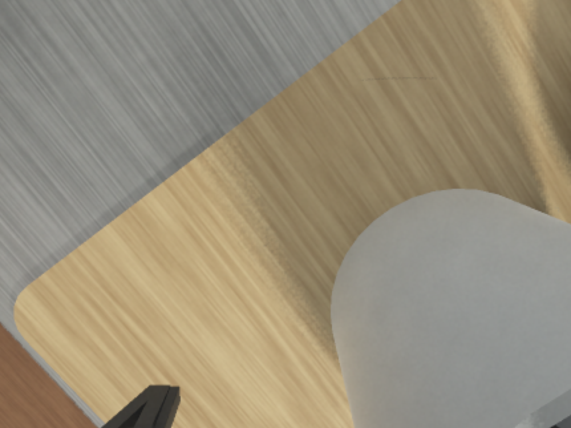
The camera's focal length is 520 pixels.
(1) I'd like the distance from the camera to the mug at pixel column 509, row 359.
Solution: Roughly 68mm.
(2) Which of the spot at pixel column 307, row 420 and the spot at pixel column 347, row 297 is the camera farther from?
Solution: The spot at pixel column 307, row 420.
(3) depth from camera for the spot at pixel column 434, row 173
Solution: Roughly 157mm.
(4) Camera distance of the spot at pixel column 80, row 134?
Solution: Roughly 156mm.
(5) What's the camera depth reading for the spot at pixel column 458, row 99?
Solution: Roughly 153mm.
